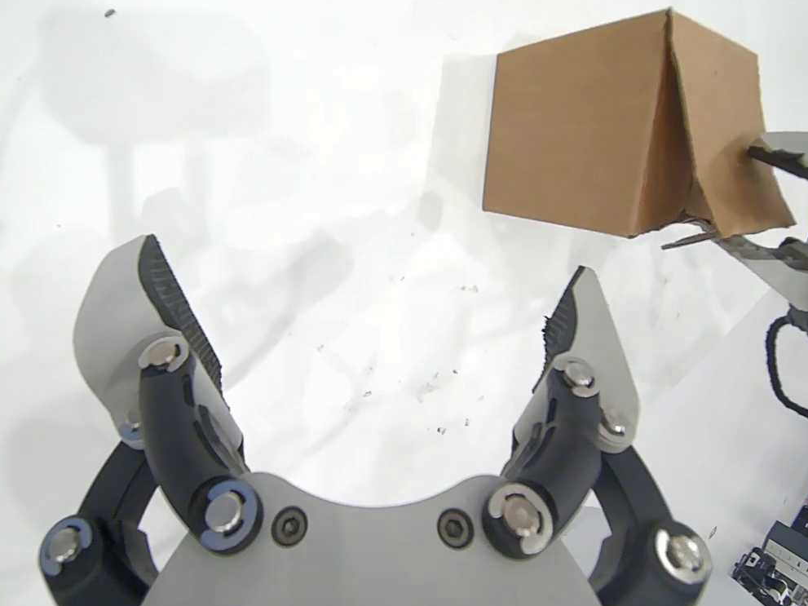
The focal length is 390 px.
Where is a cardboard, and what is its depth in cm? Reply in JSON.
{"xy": [629, 127], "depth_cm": 14.1}
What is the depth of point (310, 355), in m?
0.184
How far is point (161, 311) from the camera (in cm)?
8.3
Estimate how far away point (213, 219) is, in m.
0.150
